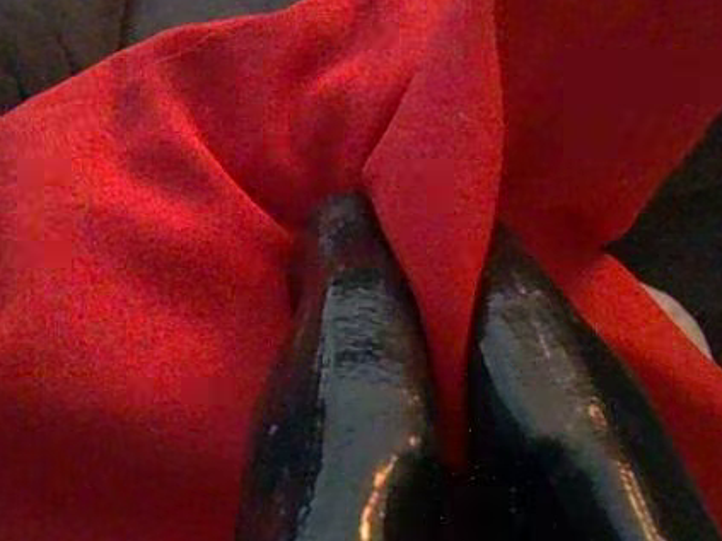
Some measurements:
Input: how far between pixel (227,142) and pixel (398,11)
[centimeters] Answer in a sentence.
Output: distance from pixel (227,142) to pixel (398,11) is roughly 3.4 cm
Input: Let me know how far beyond pixel (372,309) pixel (5,388) sits along the viewing direction. [centimeters] Answer in a sentence.
Output: The range offset of pixel (5,388) beyond pixel (372,309) is 2.4 cm.
Input: depth from camera for pixel (227,142)
[centimeters] Answer in a sentence.
Output: Pixel (227,142) sits 10.9 cm from the camera.
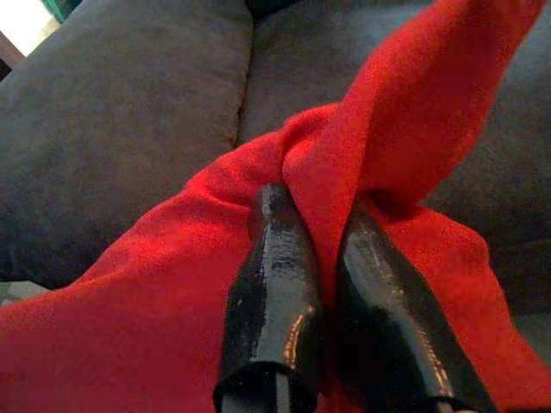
Input: how far between pixel (249,34) and pixel (94,206)
[centimeters] Answer in a sentence.
Output: distance from pixel (249,34) to pixel (94,206) is roughly 40.2 cm
Input: Let me know how far beyond pixel (471,297) pixel (94,206) sits along the viewing direction. [centimeters] Answer in a sentence.
Output: The range offset of pixel (94,206) beyond pixel (471,297) is 17.3 cm.
Input: depth from camera for pixel (249,34)
[centimeters] Answer in a sentence.
Output: Pixel (249,34) sits 55.1 cm from the camera.
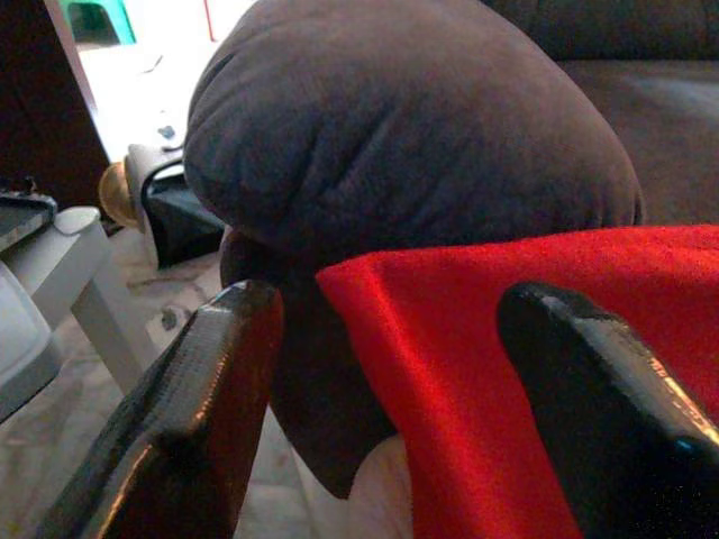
Input: how far between pixel (480,149) and pixel (310,211)
[centimeters] Answer in a sentence.
Output: distance from pixel (480,149) to pixel (310,211) is roughly 7.9 cm
Input: depth from camera for pixel (260,364)
[centimeters] Answer in a sentence.
Output: Pixel (260,364) sits 8.4 cm from the camera.
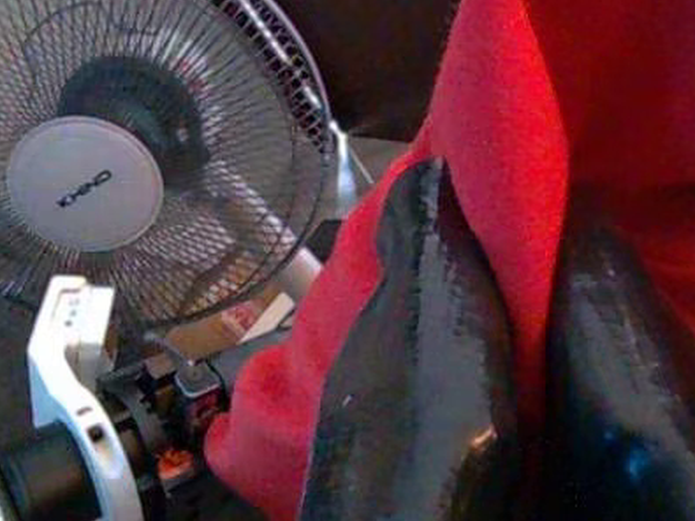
Input: how far between pixel (51,389) and pixel (219,229)
[centimeters] Answer in a sentence.
Output: distance from pixel (51,389) to pixel (219,229) is roughly 32.5 cm
Input: depth from camera for pixel (567,300)
[centimeters] Answer in a sentence.
Output: Pixel (567,300) sits 6.3 cm from the camera.
